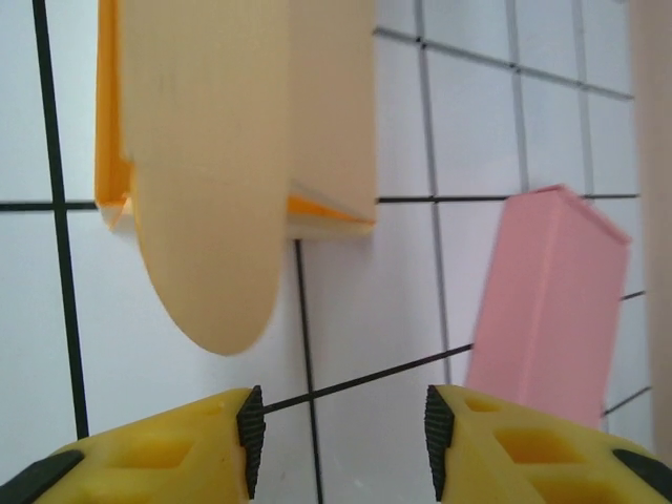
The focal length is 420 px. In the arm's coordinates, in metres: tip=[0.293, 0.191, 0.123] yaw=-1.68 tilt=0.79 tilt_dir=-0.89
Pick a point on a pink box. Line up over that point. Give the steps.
Pink box: at (546, 305)
Where the gripper would land: (199, 350)
Offset right in the picture ≈ 0.199 m
Offset up in the picture ≈ 0.013 m
Picture right, in the arm's axes = (cos(yaw), sin(yaw)) = (cos(-1.68), sin(-1.68)) = (-0.109, -0.994)
Picture up, in the arm's axes = (-sin(yaw), cos(yaw)) = (0.994, -0.109)
Move = offset right × picture right + offset up × picture up = 0.199 × (-0.109, -0.994) + 0.013 × (0.994, -0.109) = (-0.009, -0.199) m
Goal = tip + move = (0.293, 0.191) + (-0.009, -0.199) = (0.284, -0.008) m
Length of the move = √((-0.009)² + (-0.199)²) = 0.199 m
Already lined up (within 0.02 m)? 0.199 ≥ 0.02, so no
